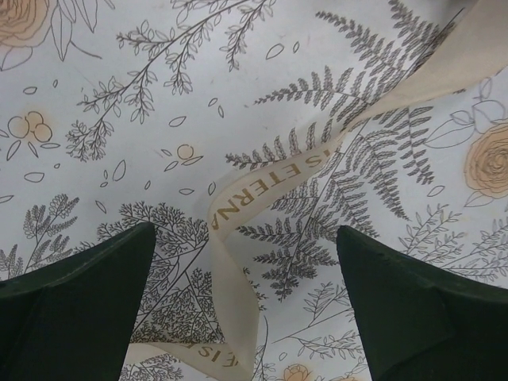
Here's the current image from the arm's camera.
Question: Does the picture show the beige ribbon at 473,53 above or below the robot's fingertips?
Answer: above

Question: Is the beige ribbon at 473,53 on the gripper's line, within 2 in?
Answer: no

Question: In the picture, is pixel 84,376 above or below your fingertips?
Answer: below

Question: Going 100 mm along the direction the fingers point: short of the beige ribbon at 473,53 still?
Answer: no

